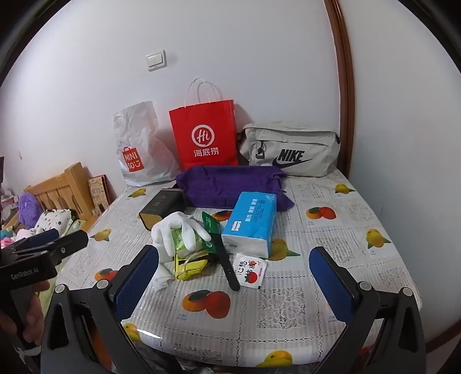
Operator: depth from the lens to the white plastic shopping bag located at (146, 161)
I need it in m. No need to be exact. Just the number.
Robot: 0.59
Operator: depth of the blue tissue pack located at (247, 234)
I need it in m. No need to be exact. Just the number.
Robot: 0.32
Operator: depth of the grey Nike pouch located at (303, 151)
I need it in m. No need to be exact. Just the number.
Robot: 0.57
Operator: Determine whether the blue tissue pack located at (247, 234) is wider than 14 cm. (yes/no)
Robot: No
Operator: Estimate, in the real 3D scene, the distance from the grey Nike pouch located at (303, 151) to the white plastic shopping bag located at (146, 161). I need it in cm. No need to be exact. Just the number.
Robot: 56
